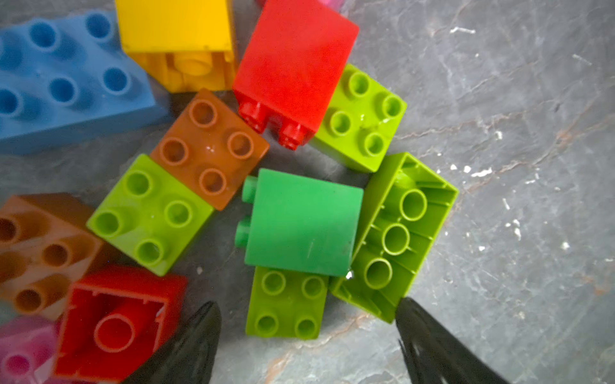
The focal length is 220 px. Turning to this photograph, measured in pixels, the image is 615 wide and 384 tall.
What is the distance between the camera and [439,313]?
12.5 cm

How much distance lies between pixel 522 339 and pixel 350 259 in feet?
0.487

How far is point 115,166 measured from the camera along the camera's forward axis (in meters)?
0.094

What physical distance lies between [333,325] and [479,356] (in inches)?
3.82

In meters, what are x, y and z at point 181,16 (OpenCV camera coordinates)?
(-0.039, -0.053, 0.068)

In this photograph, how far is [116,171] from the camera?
0.308 ft

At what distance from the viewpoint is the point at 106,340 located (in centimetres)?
7.7

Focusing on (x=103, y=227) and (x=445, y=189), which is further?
(x=445, y=189)

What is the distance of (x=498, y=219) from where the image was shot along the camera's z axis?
0.421 feet

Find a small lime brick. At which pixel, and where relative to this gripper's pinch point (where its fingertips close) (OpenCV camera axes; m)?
(286, 304), offset (-0.008, -0.009, -0.009)

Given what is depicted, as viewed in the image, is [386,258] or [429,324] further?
[386,258]

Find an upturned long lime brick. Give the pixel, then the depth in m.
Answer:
[399,233], 0.095 m

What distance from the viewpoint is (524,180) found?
0.130 m

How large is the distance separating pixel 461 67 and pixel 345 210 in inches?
4.23

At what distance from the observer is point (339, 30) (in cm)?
7.6

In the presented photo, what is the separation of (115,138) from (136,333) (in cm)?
7.5

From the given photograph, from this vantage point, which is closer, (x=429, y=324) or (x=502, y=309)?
(x=429, y=324)

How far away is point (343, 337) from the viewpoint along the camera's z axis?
0.380 ft

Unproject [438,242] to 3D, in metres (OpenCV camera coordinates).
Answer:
(0.075, 0.026, 0.122)
